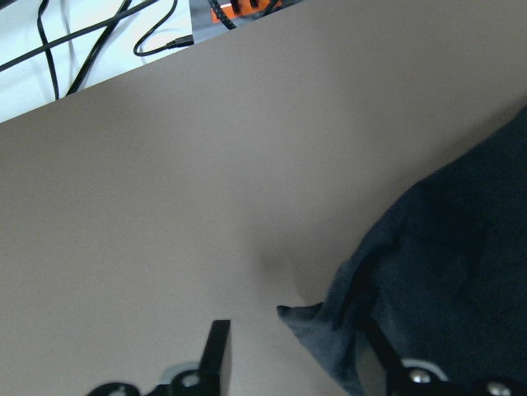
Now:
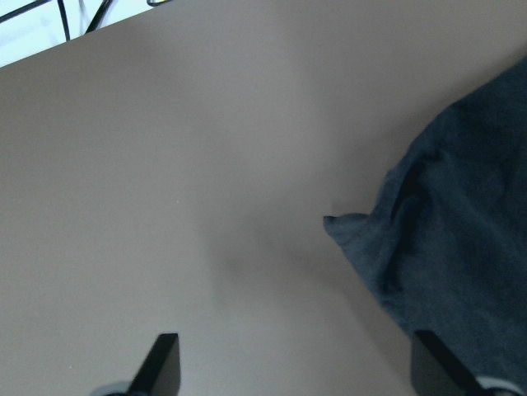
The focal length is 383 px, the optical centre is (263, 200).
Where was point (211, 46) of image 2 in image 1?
[181, 104]
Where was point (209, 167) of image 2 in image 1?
[170, 239]
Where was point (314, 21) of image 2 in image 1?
[289, 74]
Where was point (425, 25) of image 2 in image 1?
[409, 77]
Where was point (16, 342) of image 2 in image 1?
out of view
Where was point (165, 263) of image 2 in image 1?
[119, 344]
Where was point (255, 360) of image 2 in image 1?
out of view
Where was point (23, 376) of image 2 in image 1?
out of view
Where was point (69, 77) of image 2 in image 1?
[44, 138]
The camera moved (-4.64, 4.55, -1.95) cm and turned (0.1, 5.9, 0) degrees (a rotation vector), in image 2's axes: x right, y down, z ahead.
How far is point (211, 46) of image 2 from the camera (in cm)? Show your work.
Match in image 1: (181, 104)
Lens distortion: small
With the camera's turn undone = (181, 104) rotated by (-0.1, -5.9, 0) degrees = (139, 102)
Shift in x = 139 - 211 = -72 px
Pixels from centre = 139 - 263 = -124 px
Depth = (focal length × move right - pixels from centre × move ahead) / shift = (383 × (-4.64) - (-124) × (-1.95)) / (-72) = (-1777.12 - 241.8) / (-72) = -2018.92 / (-72) = 28.0 cm
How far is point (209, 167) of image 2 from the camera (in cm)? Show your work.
Match in image 1: (170, 239)
Lens distortion: small
With the camera's turn undone = (170, 239) rotated by (-0.1, -5.9, 0) degrees = (127, 241)
Shift in x = 127 - 209 = -82 px
Pixels from centre = 127 - 263 = -136 px
Depth = (focal length × move right - pixels from centre × move ahead) / shift = (383 × (-4.64) - (-136) × (-1.95)) / (-82) = (-1777.12 - 265.2) / (-82) = -2042.32 / (-82) = 24.9 cm
